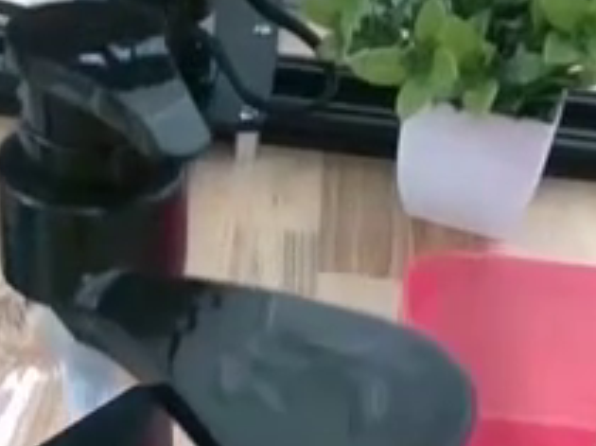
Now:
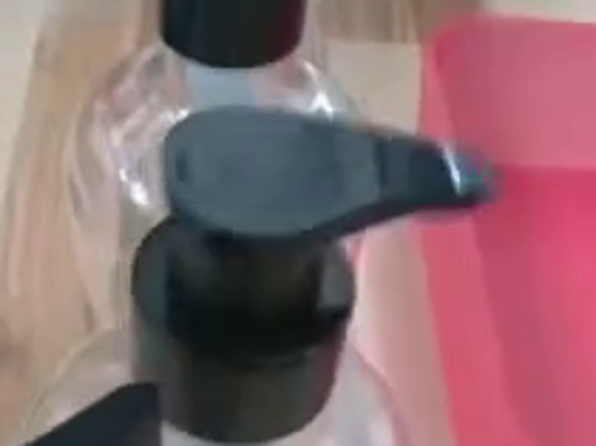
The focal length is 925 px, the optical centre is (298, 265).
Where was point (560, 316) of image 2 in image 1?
out of view
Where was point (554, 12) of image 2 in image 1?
[570, 257]
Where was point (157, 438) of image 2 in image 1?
on the gripper
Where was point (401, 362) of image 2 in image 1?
out of view
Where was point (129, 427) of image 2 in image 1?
on the gripper
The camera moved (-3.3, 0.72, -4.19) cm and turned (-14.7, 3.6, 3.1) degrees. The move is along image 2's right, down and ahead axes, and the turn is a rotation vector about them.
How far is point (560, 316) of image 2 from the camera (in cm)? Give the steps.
Match in image 1: out of view, so can't triangulate
Depth by eye ≈ 34.9 cm
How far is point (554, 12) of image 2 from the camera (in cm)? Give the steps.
Match in image 1: (570, 257)
Lens distortion: small
With the camera's turn undone = (570, 257) rotated by (14.7, -3.6, -3.1) degrees = (509, 2)
Shift in x = 509 - 554 = -45 px
Pixels from centre = 509 - 298 = 211 px
Depth = (focal length × move right - pixels from centre × move ahead) / shift = (925 × (-3.3) - 211 × (-4.19)) / (-45) = (-3052.5 - (-884.09)) / (-45) = -2168.41 / (-45) = 48.2 cm
